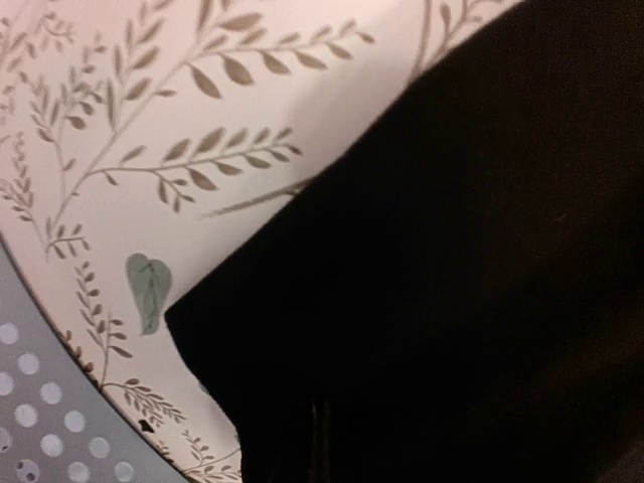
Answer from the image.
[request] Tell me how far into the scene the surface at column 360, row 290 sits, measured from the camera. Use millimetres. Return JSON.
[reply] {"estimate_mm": 79}
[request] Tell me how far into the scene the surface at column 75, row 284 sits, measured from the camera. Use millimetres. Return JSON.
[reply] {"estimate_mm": 106}
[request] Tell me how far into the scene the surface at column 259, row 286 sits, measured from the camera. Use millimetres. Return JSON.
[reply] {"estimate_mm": 85}
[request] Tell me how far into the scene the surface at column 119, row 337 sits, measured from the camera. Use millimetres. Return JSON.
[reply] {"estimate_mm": 109}
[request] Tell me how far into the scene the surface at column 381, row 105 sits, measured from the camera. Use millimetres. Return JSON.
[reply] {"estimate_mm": 72}
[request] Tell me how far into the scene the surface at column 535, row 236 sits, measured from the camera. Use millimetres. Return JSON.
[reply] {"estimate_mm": 66}
